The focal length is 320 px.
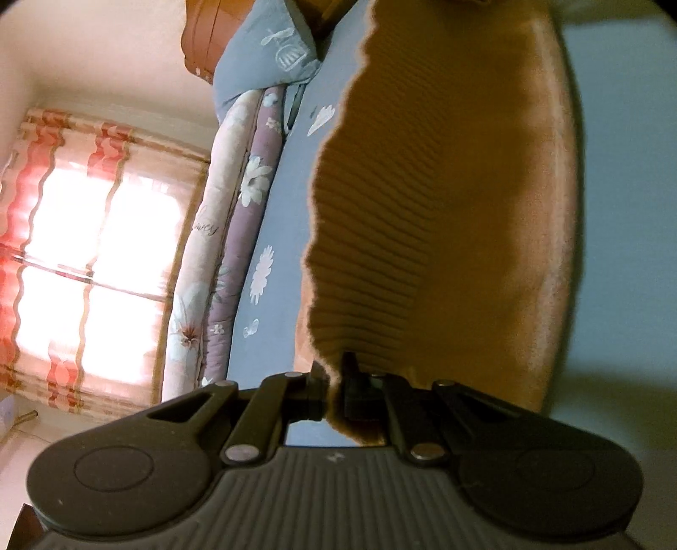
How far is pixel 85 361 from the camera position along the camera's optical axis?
5.849 feet

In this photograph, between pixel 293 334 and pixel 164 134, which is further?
pixel 164 134

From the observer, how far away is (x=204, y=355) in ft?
2.920

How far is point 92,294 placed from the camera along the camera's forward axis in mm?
1789

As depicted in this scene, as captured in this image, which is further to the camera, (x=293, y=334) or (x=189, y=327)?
(x=189, y=327)

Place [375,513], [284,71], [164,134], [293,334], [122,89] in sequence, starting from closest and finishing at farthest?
[375,513]
[293,334]
[284,71]
[122,89]
[164,134]

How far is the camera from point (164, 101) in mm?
1792

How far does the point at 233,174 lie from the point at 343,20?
62.1cm

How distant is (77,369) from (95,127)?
6.093ft

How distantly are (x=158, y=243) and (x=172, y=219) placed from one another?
0.686 feet

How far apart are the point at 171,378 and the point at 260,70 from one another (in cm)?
101.7

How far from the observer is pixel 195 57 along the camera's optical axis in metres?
1.181

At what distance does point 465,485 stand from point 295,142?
85.6 cm

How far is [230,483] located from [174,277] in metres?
2.355

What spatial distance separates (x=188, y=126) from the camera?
2.059 meters

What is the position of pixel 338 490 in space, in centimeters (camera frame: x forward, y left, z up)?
(4.9, -0.1, -3.8)

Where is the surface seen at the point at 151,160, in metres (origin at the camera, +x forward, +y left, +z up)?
(1.925, 1.362, 0.921)

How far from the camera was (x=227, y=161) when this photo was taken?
2.894 ft

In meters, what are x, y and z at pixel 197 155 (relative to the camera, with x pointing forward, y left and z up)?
(2.070, 1.028, 0.969)

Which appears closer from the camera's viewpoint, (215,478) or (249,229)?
(215,478)

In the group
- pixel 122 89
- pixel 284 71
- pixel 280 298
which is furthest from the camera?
pixel 122 89

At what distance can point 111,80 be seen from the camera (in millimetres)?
1443

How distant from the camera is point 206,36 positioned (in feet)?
3.298
